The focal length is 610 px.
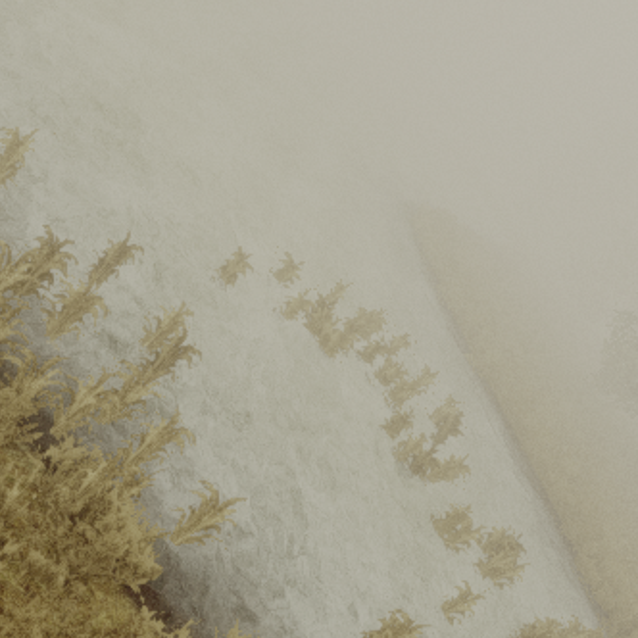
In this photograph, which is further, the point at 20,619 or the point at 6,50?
the point at 6,50

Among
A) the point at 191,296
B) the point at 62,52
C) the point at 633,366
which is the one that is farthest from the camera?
the point at 633,366

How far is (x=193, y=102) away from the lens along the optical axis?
14.5 metres

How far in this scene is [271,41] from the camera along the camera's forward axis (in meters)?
27.8

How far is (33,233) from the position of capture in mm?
6704

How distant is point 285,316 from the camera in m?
9.87

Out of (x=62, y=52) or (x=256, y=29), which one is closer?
(x=62, y=52)

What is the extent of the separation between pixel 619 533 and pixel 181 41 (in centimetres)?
1709

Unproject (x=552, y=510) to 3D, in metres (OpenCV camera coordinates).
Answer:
(5.62, 4.62, 14.17)

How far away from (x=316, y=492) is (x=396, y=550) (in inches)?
63.2

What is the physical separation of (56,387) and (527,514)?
1077cm

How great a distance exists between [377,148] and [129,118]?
20.6 m

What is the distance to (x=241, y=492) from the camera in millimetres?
6325

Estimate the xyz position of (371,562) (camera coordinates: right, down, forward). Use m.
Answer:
(0.68, 3.11, 7.40)

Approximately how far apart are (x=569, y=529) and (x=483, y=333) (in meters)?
7.20

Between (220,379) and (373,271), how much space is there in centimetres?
927

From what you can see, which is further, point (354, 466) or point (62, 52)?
point (62, 52)

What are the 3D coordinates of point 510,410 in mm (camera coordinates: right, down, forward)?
(5198, 2558, 16497)

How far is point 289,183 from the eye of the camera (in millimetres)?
15990

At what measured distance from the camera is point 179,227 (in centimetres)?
979

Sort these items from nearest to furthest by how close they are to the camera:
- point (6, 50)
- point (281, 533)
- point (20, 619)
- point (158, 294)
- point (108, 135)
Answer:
1. point (20, 619)
2. point (281, 533)
3. point (158, 294)
4. point (6, 50)
5. point (108, 135)

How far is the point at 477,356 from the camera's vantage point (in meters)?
18.1
